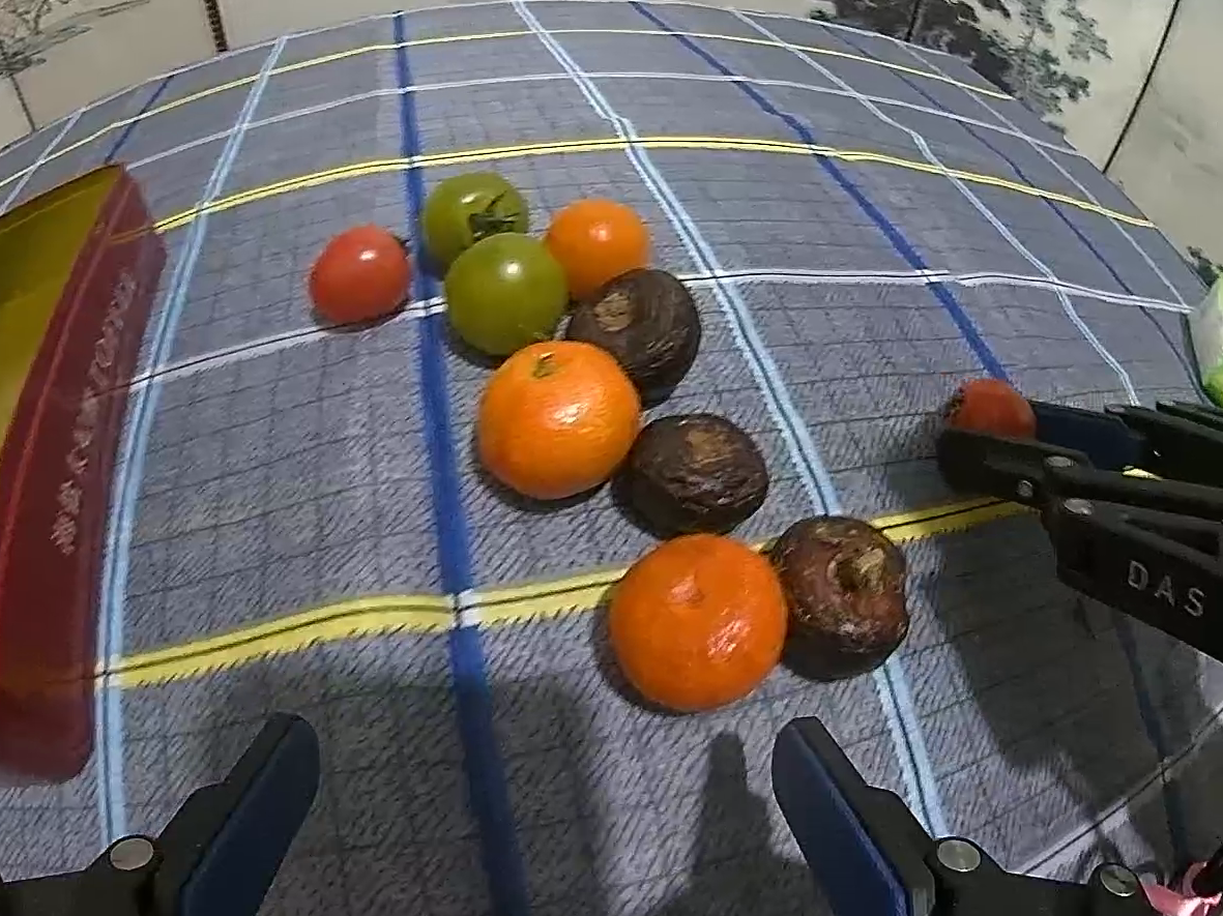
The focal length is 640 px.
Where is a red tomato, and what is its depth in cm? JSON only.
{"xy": [360, 276], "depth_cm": 17.9}
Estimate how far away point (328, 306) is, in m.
0.18
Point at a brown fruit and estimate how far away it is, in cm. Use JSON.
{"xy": [838, 566], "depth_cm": 13.3}
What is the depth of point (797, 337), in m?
0.20
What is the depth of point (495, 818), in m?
0.13
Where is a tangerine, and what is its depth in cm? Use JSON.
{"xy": [699, 613], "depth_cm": 12.2}
